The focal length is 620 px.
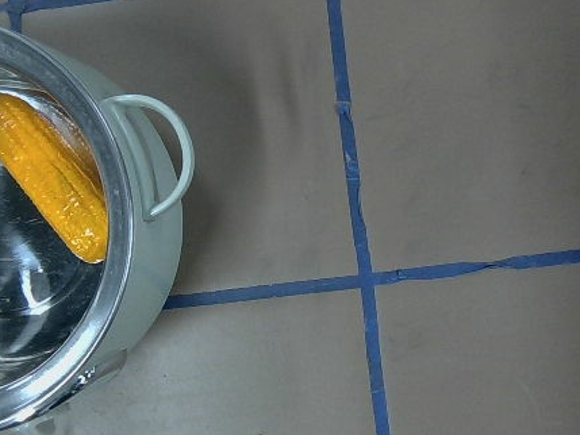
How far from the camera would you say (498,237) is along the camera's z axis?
0.463m

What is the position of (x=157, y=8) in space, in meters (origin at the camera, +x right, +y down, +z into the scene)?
(-0.100, -0.157, 0.473)

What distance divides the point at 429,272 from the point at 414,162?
82mm

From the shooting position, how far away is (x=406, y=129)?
465 mm

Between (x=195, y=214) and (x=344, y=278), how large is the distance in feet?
0.403

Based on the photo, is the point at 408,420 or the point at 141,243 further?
the point at 408,420

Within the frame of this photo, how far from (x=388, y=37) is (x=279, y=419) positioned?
0.299m

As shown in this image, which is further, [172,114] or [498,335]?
[498,335]

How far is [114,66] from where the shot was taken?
47.5 cm

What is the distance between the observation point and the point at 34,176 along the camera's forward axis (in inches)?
15.95

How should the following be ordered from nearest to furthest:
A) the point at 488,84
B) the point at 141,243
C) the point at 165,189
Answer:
1. the point at 141,243
2. the point at 165,189
3. the point at 488,84

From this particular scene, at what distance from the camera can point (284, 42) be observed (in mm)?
469

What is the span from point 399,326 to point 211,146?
196 millimetres

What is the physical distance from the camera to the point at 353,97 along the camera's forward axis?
46.7 centimetres

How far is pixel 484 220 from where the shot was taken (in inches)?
18.23

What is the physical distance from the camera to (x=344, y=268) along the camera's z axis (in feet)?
1.540

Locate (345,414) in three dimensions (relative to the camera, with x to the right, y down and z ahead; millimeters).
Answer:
(42, 149, 470)

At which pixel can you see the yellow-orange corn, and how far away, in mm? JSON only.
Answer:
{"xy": [46, 173], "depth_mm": 404}
